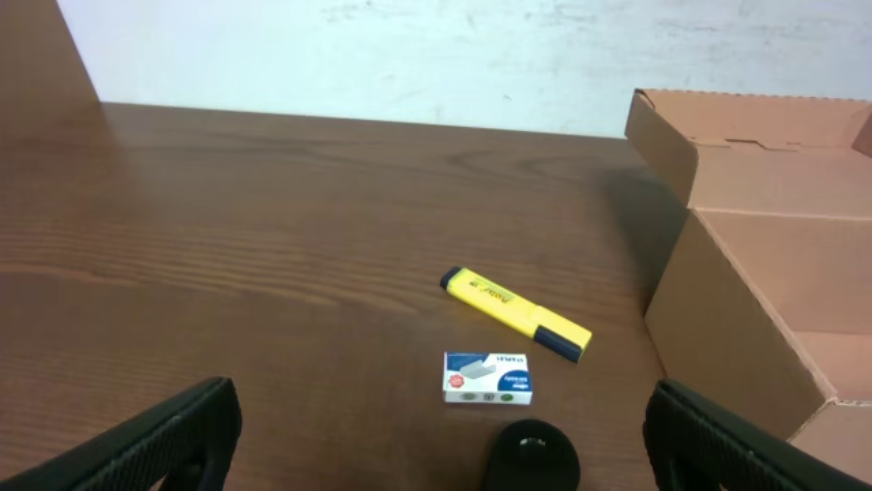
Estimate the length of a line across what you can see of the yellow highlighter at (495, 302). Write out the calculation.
Real size ≈ 11.4 cm
Opposite edges: (444, 276), (585, 348)
Apparent size = √((585 − 444)² + (348 − 276)²) = 158 px
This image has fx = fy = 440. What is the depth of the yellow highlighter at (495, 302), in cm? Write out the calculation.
Distance = focal length × real size / apparent size = 440 × 11.4 / 158 = 31.7 cm
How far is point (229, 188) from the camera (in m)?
0.461
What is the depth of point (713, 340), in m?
0.244
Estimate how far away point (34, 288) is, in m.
0.337
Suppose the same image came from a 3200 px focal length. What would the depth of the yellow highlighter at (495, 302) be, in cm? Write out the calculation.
Distance = focal length × real size / apparent size = 3200 × 11.4 / 158 = 230.9 cm
